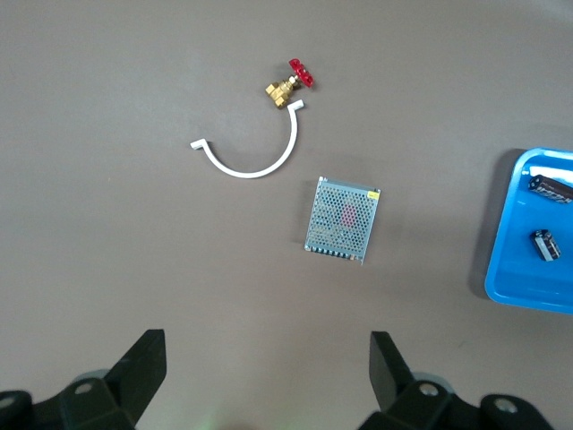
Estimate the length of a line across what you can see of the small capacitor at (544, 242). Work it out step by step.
Real size ≈ 5.5 cm
Endpoints: (538, 230), (553, 260)
Apparent size = √((553 − 538)² + (260 − 230)²) = 34 px
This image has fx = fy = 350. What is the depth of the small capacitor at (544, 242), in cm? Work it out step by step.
Distance = focal length × real size / apparent size = 350 × 5.5 / 34 = 56.6 cm
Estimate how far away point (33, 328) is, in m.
0.665
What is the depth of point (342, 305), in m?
0.631
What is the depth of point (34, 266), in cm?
64.4
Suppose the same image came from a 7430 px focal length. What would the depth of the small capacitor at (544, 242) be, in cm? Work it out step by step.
Distance = focal length × real size / apparent size = 7430 × 5.5 / 34 = 1201.9 cm
